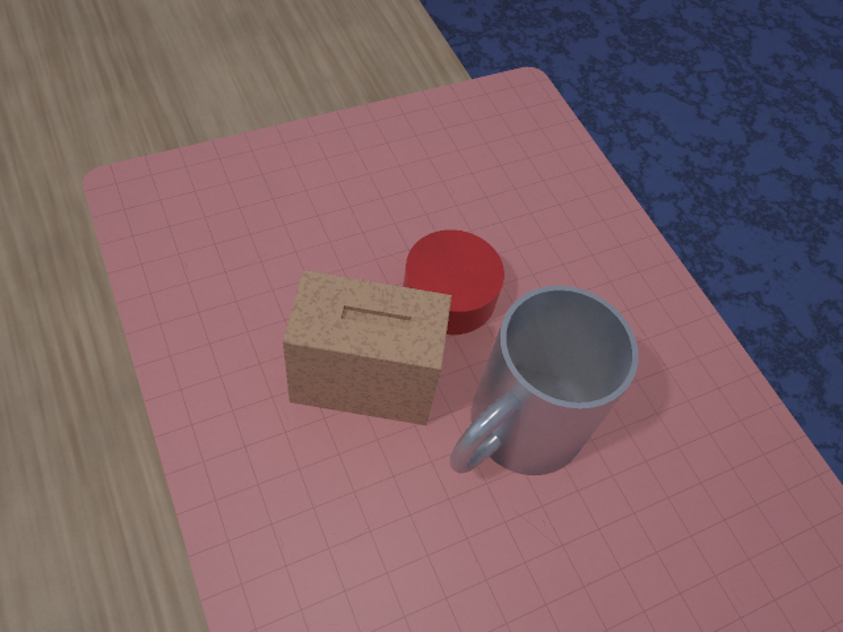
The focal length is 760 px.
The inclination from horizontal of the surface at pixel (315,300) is 0°.
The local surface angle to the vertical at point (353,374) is 0°.
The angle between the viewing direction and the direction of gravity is 32°.
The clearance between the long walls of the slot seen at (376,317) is 8 millimetres.
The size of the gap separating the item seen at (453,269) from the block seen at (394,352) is 18 millimetres.
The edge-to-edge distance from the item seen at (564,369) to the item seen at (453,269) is 32 millimetres.
